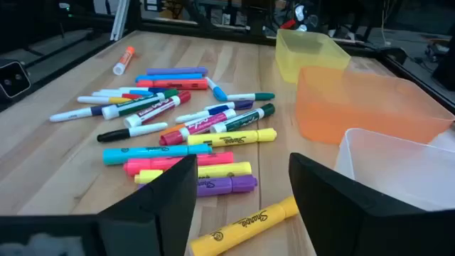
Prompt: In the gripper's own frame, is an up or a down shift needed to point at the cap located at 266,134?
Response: down

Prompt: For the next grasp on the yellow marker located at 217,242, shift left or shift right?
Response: left

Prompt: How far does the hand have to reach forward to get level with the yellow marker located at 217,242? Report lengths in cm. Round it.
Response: 5 cm

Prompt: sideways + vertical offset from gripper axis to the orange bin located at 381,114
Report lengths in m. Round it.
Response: 0.19 m to the right, then 0.03 m down

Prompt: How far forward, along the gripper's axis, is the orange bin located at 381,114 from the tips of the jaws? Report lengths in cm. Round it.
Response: 19 cm

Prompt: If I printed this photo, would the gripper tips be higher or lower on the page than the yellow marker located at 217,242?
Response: higher

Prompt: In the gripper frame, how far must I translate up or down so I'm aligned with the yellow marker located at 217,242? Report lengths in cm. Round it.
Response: 10 cm down

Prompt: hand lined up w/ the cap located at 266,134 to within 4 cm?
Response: no

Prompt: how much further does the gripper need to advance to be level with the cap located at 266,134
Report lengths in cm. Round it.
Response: 20 cm

